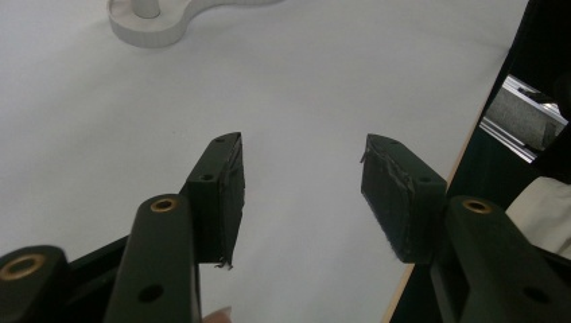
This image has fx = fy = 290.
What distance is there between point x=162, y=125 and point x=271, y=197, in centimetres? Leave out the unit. 9.1
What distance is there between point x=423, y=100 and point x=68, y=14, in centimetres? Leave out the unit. 31.4
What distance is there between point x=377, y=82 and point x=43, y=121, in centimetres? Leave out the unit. 26.2
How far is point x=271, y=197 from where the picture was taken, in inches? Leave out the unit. 7.8
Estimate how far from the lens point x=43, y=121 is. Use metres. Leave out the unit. 0.187
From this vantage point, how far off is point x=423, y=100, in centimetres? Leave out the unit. 27.7
